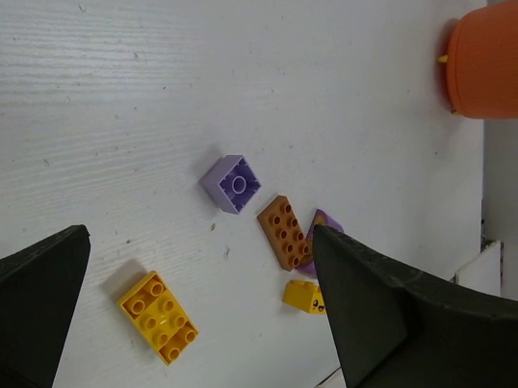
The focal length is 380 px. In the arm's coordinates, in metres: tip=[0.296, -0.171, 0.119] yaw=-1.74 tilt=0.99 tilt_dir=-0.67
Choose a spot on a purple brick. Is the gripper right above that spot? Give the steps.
Purple brick: at (230, 182)
Spot straight below the gripper: (100, 209)
Offset right in the picture: about 0.090 m
Offset up in the picture: about 0.015 m
Picture right, in the arm's axes = (cos(yaw), sin(yaw)) = (cos(-1.74), sin(-1.74)) = (-0.168, -0.986)
Picture up, in the arm's axes = (-sin(yaw), cos(yaw)) = (0.986, -0.168)
Move = offset right * picture right + offset up * picture up = 0.090 * (-0.168, -0.986) + 0.015 * (0.986, -0.168) = (0.000, -0.091) m
Target = tip + move = (0.296, -0.171) + (0.000, -0.091) = (0.296, -0.262) m
Distance to move = sqrt(0.000^2 + (-0.091)^2) = 0.091 m
Lined up (within 0.02 m)? 0.091 >= 0.02, so no
